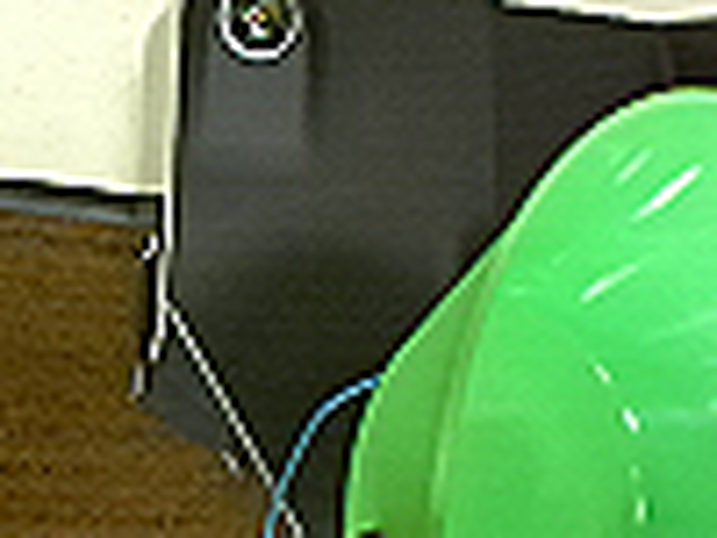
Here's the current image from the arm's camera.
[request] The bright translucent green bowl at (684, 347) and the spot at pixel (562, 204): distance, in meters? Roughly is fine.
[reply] 0.07
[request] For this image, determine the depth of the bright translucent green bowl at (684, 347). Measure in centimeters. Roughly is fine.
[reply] 21
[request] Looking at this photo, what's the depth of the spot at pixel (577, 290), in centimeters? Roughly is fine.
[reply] 21
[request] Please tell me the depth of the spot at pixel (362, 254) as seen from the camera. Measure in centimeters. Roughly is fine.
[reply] 44
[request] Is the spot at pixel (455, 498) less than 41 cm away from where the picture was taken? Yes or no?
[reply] Yes.
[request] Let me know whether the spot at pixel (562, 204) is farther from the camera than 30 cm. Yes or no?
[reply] No.
